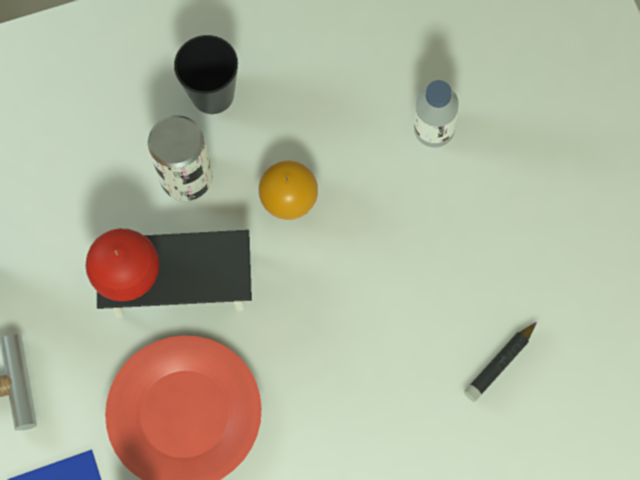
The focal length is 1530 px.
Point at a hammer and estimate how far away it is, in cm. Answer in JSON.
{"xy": [17, 383], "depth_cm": 178.4}
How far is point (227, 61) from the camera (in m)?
1.878
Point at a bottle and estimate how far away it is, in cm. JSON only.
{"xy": [436, 114], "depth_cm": 180.8}
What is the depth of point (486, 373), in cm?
178.2
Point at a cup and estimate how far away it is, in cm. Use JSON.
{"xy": [207, 72], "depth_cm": 191.7}
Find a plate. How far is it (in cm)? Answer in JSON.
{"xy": [183, 410], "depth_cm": 179.2}
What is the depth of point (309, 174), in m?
1.826
